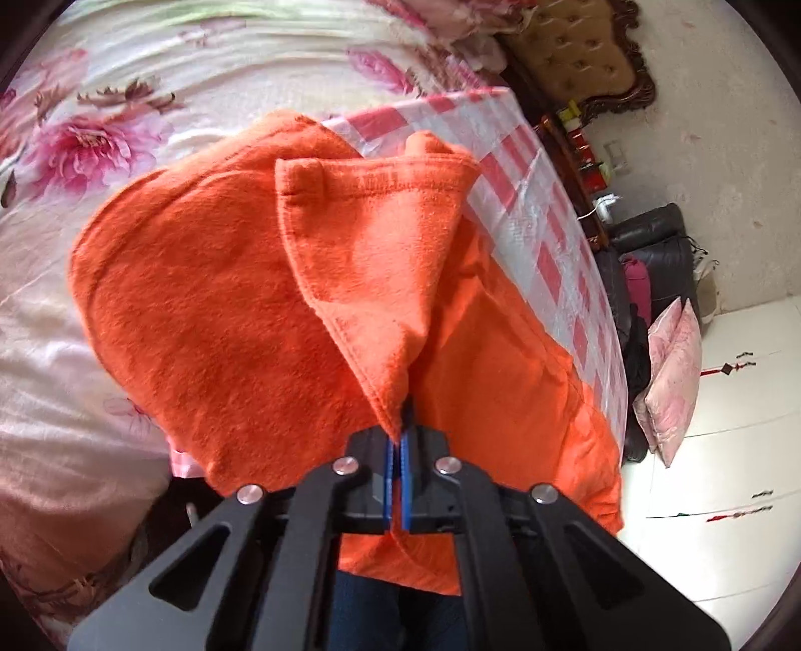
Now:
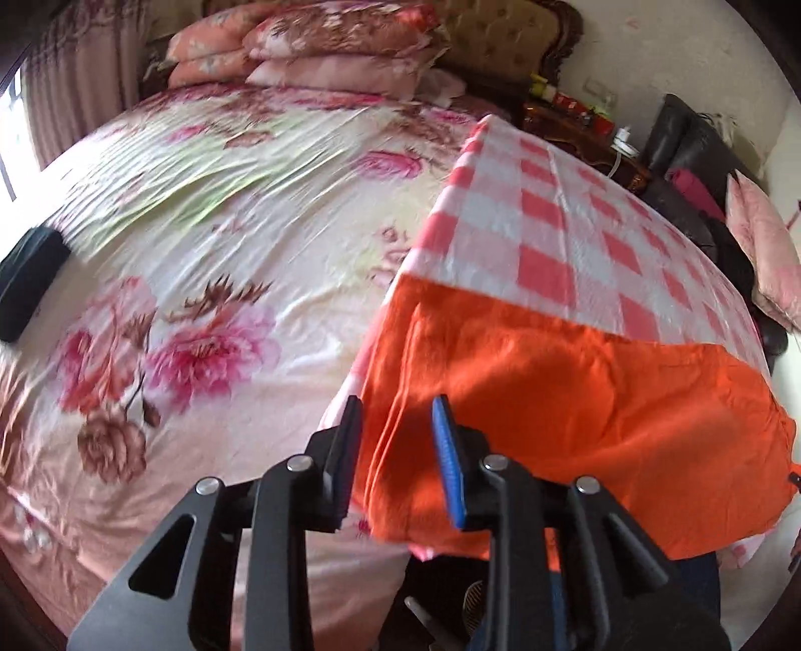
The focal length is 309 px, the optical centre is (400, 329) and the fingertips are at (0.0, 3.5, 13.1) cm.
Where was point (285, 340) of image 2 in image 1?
[163, 162]
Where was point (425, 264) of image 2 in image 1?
[339, 136]
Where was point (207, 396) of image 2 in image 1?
[62, 189]
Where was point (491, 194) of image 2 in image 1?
[457, 132]
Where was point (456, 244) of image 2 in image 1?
[387, 140]
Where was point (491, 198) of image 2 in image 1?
[455, 135]
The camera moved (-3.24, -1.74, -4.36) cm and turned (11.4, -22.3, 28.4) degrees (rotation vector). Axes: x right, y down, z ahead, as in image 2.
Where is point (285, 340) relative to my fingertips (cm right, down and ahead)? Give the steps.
Same point in image 1: (163, 162)
Lens distortion: too large to triangulate
Depth ≈ 30.1 cm
Right of the camera ≈ -11.8 cm
Down from the camera ≈ 1.1 cm
Offset = (right, down, depth) − fingertips = (-11.8, 1.1, 30.1) − (0.0, 3.5, 13.1) = (-11.8, -2.4, 17.0) cm
Between the fingers? no
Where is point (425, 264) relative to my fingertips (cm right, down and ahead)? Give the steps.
Same point in image 1: (339, 136)
Lens distortion: too large to triangulate
Depth ≈ 21.7 cm
Right of the camera = (x − centre x) × depth / focal length = (425 − 400) × 21.7 / 309 = 1.8 cm
Down from the camera = (y − centre y) × depth / focal length = (264 − 329) × 21.7 / 309 = -4.6 cm
Offset = (right, down, depth) − fingertips = (1.8, -4.6, 21.7) − (0.0, 3.5, 13.1) = (1.8, -8.1, 8.6) cm
Between the fingers? no
